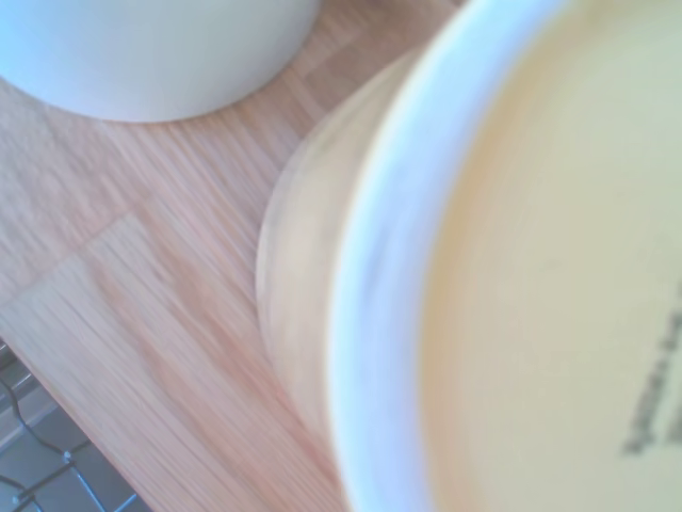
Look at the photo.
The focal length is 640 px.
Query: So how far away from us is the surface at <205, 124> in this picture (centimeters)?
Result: About 13.9 cm.
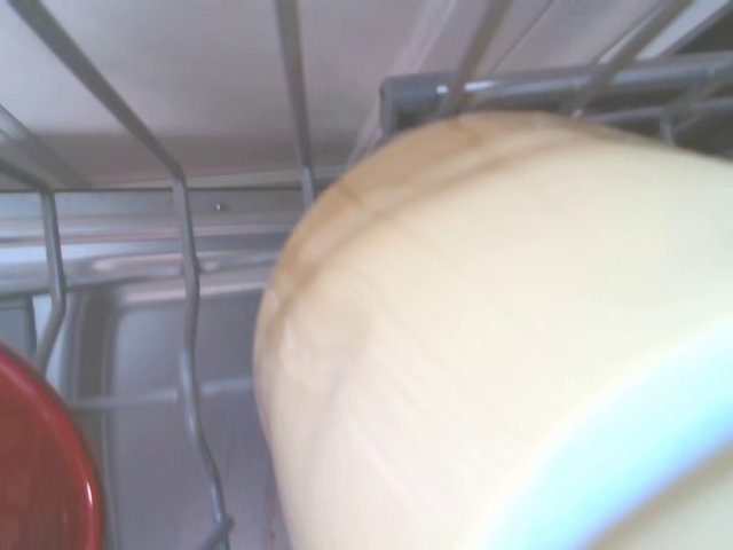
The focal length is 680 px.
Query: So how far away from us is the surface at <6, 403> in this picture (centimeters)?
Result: About 13.8 cm.
